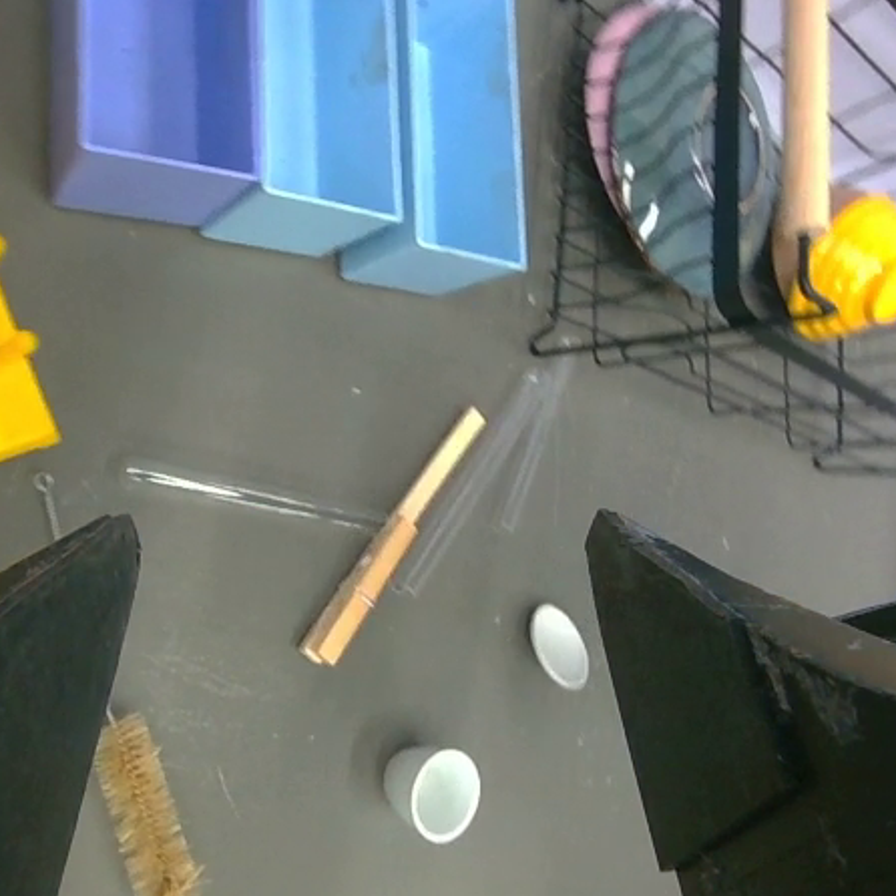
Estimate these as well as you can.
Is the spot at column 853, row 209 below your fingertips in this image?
no
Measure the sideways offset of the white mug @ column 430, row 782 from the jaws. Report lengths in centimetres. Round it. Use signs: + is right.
4
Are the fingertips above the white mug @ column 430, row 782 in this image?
yes
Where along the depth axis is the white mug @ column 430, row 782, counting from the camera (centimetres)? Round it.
41
